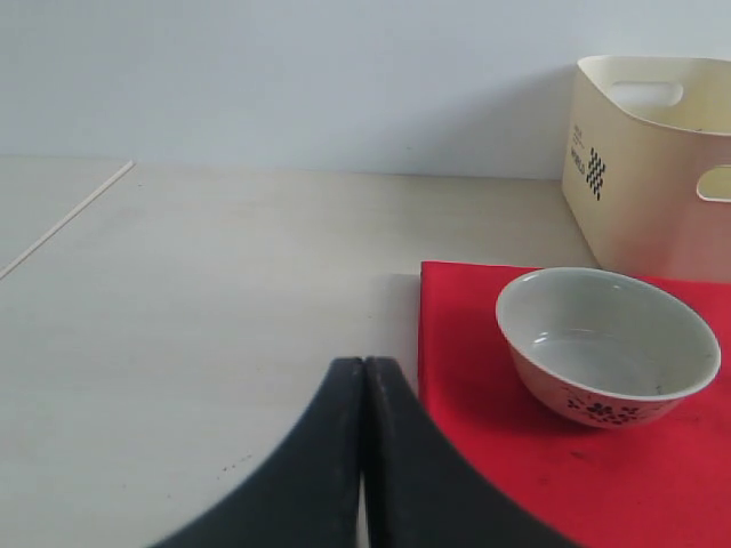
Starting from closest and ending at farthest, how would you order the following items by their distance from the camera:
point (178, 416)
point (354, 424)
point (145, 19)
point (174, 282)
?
point (354, 424) → point (178, 416) → point (174, 282) → point (145, 19)

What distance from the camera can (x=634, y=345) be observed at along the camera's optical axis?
0.292m

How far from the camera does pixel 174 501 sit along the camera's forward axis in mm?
246

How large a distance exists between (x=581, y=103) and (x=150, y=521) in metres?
0.384

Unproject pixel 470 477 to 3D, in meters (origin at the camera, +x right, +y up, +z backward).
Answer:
(0.014, -0.030, -0.074)

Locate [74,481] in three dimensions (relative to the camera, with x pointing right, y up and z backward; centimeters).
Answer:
(-13.1, -10.5, -25.7)

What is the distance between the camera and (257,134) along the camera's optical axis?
52.6cm

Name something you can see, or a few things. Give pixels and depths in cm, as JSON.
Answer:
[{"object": "bowl", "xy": [605, 341], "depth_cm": 30.3}]

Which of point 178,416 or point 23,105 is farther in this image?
point 23,105

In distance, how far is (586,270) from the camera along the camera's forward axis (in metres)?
0.302

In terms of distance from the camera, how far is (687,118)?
454 mm

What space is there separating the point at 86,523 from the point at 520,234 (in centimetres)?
32.5

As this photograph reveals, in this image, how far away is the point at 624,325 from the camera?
0.973 ft

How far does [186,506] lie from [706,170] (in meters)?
0.319

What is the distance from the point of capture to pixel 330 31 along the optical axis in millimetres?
467

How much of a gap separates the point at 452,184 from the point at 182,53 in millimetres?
264

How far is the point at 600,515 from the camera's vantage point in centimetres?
22.7

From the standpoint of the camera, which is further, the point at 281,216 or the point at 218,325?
the point at 281,216
